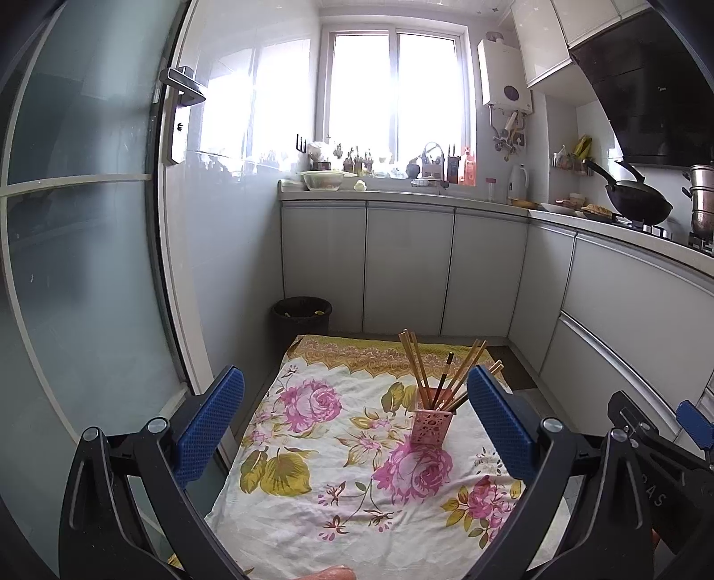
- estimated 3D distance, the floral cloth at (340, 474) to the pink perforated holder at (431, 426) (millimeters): 191
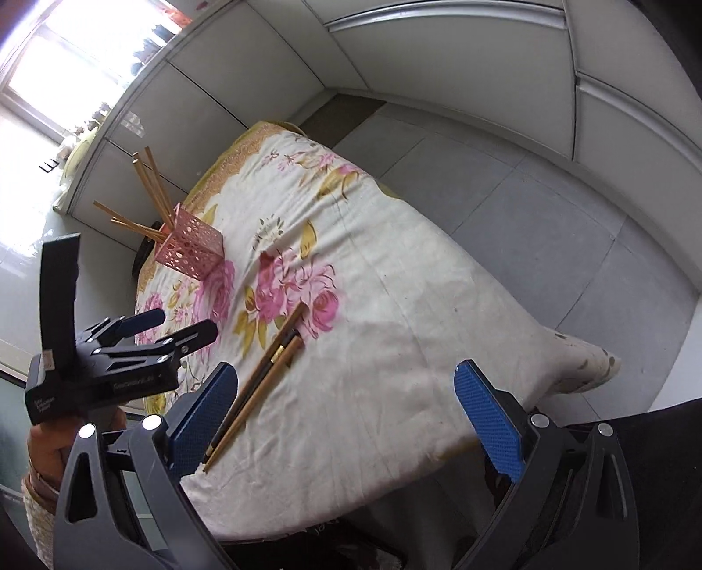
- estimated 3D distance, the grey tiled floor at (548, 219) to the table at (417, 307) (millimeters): 468
